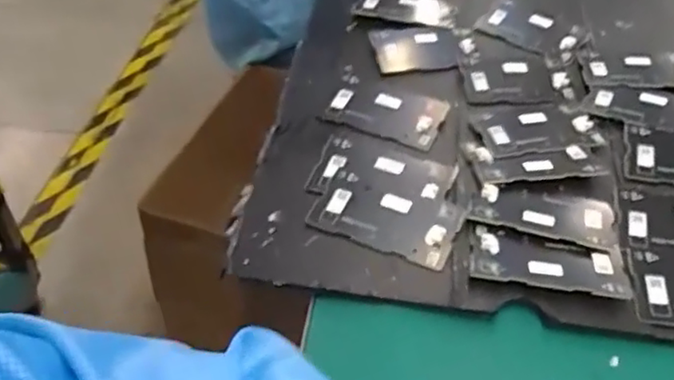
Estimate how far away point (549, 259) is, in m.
0.42
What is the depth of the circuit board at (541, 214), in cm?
45.6
